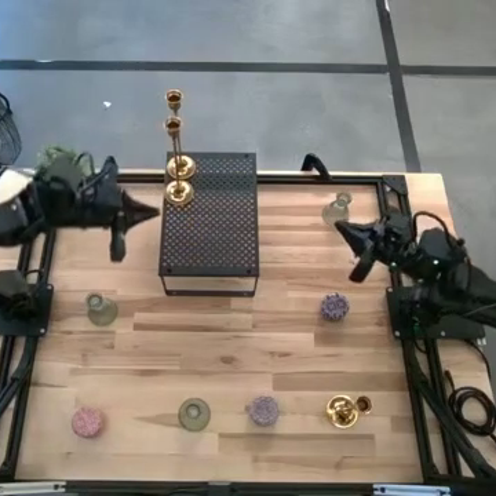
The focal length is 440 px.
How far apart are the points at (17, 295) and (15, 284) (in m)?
0.026
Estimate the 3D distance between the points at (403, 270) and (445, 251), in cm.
10.7
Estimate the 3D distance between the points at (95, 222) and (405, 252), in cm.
58.4
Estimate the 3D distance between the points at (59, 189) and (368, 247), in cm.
58.2
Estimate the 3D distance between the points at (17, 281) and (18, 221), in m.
0.239
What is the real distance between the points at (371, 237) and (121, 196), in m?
0.503
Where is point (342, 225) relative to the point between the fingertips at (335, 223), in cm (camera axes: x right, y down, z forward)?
1.1, 0.3, -1.1
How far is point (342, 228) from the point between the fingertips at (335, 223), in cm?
2.1
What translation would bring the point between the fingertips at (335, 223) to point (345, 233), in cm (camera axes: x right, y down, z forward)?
1.5, 2.0, -1.5
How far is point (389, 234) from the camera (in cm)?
80.4
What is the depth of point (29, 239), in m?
0.748
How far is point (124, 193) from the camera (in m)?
0.809
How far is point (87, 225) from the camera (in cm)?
79.1
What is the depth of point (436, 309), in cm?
90.5
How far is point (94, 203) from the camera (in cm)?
76.5
